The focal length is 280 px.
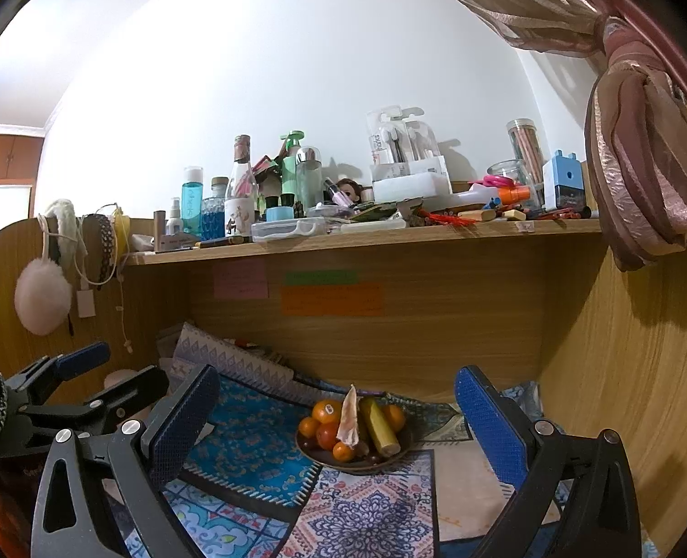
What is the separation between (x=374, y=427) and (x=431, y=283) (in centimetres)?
26.0

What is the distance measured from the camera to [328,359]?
550mm

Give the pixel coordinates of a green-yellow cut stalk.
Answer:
(379, 427)

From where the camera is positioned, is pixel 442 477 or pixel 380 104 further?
pixel 380 104

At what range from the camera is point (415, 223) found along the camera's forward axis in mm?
282

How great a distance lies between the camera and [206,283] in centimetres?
60.9

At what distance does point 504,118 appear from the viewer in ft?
1.381

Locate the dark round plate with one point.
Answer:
(325, 462)

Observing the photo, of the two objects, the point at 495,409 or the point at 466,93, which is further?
the point at 466,93

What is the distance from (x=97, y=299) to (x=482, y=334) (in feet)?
2.298

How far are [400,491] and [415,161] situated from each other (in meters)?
0.497

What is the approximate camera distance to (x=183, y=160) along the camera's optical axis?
618 millimetres

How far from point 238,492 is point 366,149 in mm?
614

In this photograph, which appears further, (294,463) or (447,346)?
(447,346)

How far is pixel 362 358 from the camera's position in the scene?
1.741 feet

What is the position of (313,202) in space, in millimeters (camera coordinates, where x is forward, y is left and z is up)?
(413, 44, 116)

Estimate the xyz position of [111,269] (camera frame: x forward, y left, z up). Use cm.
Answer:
(36.8, 40.3, 2.2)

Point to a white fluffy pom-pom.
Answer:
(43, 295)

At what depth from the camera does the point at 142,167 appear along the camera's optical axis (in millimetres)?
669

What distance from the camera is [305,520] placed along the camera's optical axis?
0.812 feet
